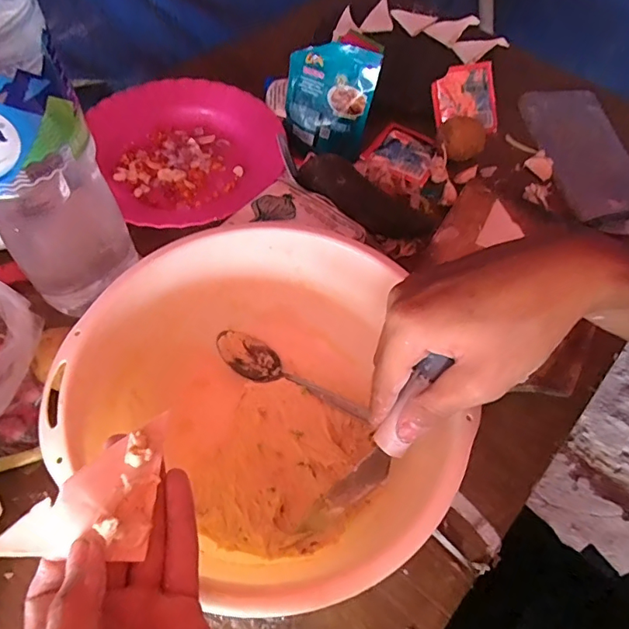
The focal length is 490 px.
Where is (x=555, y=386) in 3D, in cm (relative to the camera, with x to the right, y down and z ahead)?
(20.3, 6.1, 41.1)

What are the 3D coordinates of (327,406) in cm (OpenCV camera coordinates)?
(1.0, 6.9, 36.4)

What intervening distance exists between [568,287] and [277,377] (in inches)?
9.23

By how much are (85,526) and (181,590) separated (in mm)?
51

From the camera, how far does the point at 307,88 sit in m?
0.50

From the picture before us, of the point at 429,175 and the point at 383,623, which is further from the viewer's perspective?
the point at 429,175

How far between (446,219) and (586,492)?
95.0cm

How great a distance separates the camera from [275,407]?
36.1 centimetres

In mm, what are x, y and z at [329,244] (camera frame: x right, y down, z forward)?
(11, -52, 359)

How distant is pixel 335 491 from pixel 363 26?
0.66 meters

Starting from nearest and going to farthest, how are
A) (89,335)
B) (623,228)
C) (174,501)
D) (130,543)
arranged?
(130,543)
(174,501)
(89,335)
(623,228)

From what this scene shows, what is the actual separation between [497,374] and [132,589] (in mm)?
192

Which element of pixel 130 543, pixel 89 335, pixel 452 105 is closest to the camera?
pixel 130 543

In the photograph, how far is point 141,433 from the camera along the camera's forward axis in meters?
0.24

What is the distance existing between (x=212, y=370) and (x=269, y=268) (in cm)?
9.9

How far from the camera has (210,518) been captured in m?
0.33

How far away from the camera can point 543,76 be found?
0.64 metres

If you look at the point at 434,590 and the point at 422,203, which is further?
the point at 422,203

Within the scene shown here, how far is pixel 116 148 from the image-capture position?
533 millimetres

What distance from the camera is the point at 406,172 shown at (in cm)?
53.8

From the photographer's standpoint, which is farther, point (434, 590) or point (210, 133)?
point (210, 133)

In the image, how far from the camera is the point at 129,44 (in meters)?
0.77

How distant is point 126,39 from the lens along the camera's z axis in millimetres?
765
